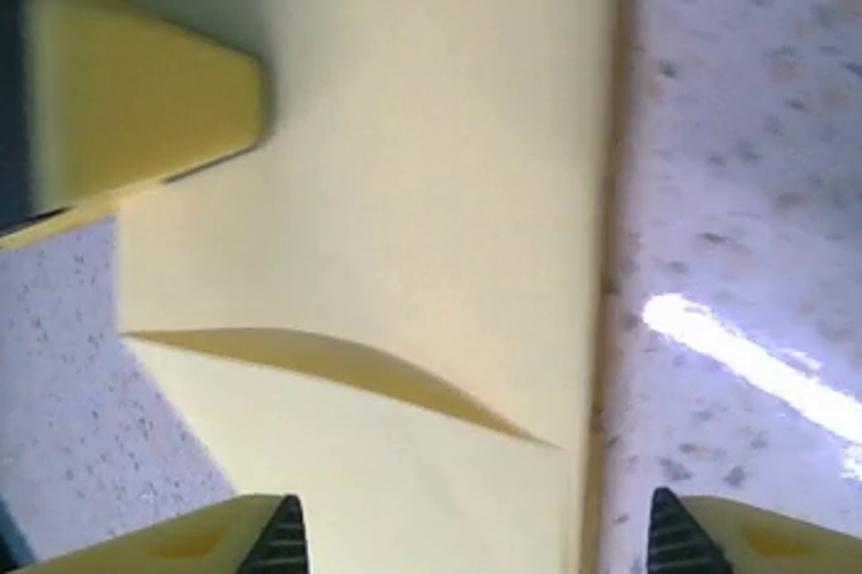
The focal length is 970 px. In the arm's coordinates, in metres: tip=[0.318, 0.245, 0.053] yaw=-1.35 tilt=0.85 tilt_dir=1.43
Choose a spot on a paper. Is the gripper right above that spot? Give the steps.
Paper: pixel (412, 77)
Spot straight below the gripper: (733, 406)
Error right in the image ≈ -0.055 m
Error up in the image ≈ 0.040 m
Image right, in the arm's axes = (cos(yaw), sin(yaw)) = (cos(-1.35), sin(-1.35)) = (0.219, -0.976)
Image up, in the arm's axes = (-sin(yaw), cos(yaw)) = (0.976, 0.219)
Move = error right × image right + error up × image up = -0.055 × (0.219, -0.976) + 0.040 × (0.976, 0.219) = (0.027, 0.062) m
Goal = tip + move = (0.318, 0.245) + (0.027, 0.062) = (0.345, 0.307) m
Distance to move = √(0.027² + 0.062²) = 0.068 m
Lined up (within 0.02 m)? 0.068 ≥ 0.02, so no
